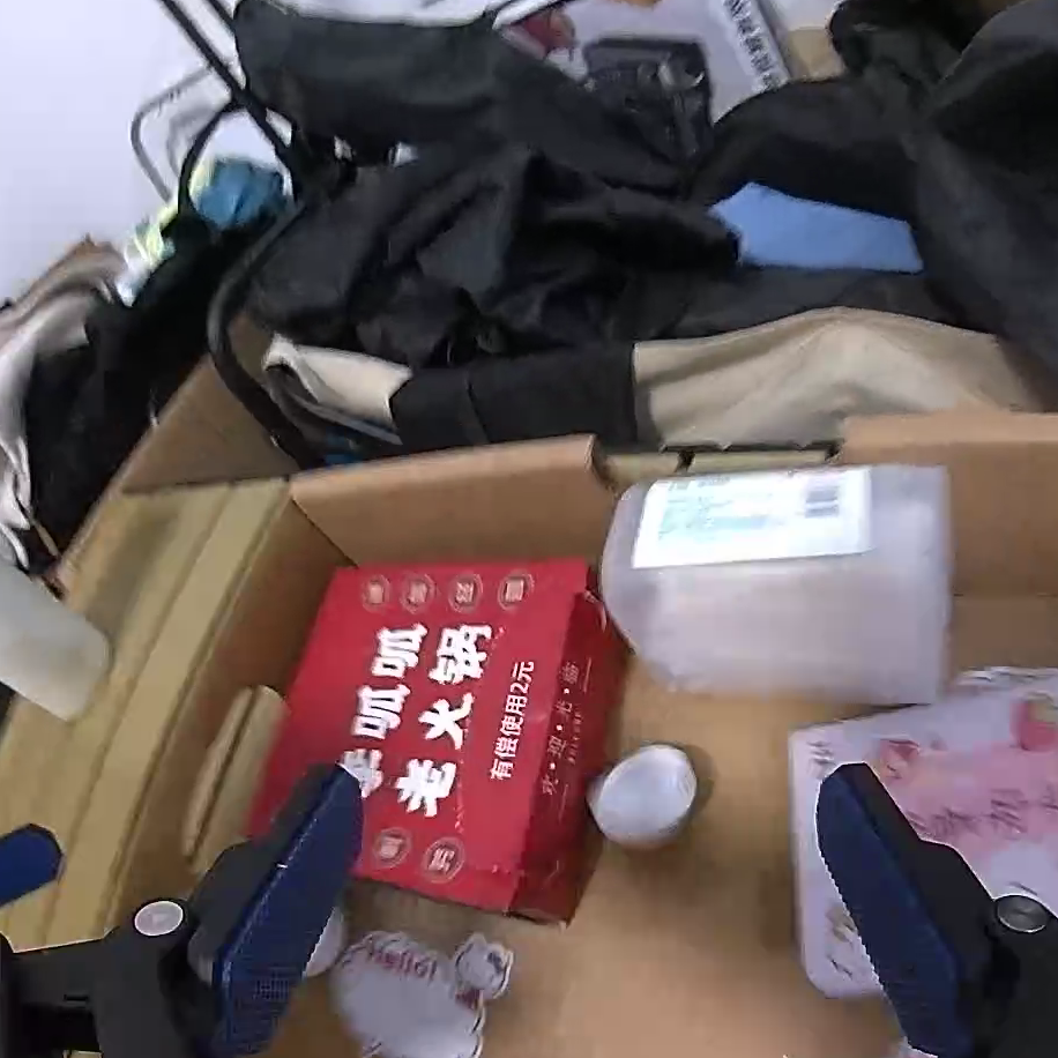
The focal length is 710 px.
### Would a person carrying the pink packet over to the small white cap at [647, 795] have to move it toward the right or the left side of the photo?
left

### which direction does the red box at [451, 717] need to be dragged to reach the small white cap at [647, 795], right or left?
right

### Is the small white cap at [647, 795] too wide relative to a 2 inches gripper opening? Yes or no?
no

